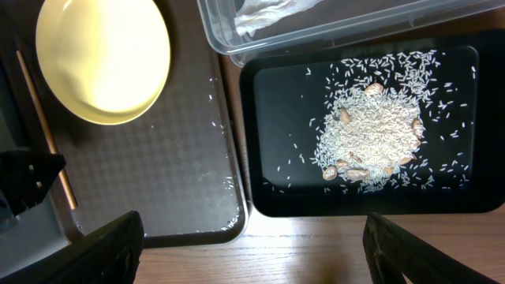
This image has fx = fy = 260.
**Question:** tool tip to the black tray at (x=279, y=113), distance please
**Answer:** Approximately 23.9 cm.

